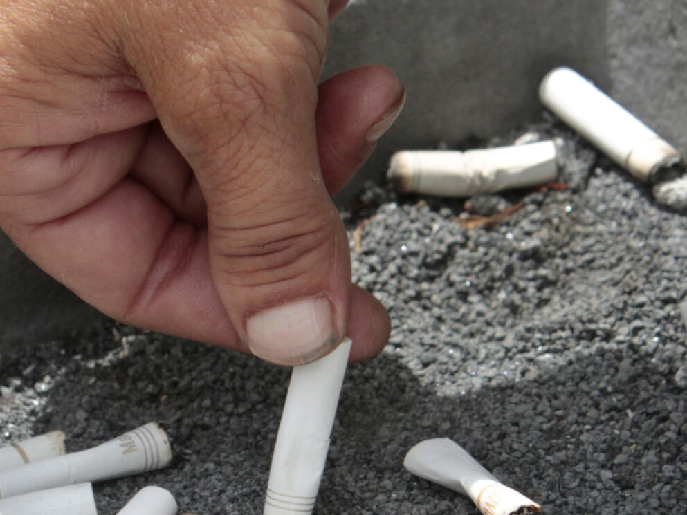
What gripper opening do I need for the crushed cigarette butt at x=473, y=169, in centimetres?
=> 0.8 centimetres or so.
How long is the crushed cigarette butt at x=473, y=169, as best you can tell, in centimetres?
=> Around 3.1 centimetres long.
